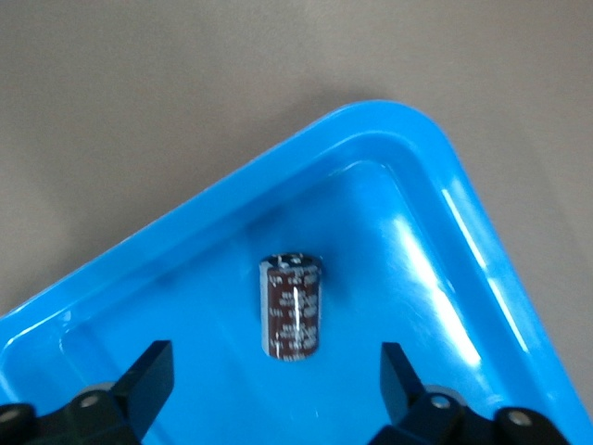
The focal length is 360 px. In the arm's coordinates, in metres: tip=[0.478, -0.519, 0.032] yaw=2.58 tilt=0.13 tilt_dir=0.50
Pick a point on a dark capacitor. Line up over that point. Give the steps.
Dark capacitor: pixel (293, 305)
Spot straight below the gripper: (278, 353)
Error right in the picture ≈ 0.008 m
Error up in the picture ≈ 0.025 m
Picture right, in the arm's axes = (cos(yaw), sin(yaw)) = (cos(2.58), sin(2.58)) = (-0.846, 0.533)
Picture up, in the arm's axes = (-sin(yaw), cos(yaw)) = (-0.533, -0.846)
Move = error right × picture right + error up × picture up = 0.008 × (-0.846, 0.533) + 0.025 × (-0.533, -0.846) = (-0.020, -0.017) m
Target = tip + move = (0.478, -0.519) + (-0.020, -0.017) = (0.458, -0.536) m
Length of the move = √((-0.020)² + (-0.017)²) = 0.026 m
Lined up already (within 0.02 m)? 0.026 ≥ 0.02, so no
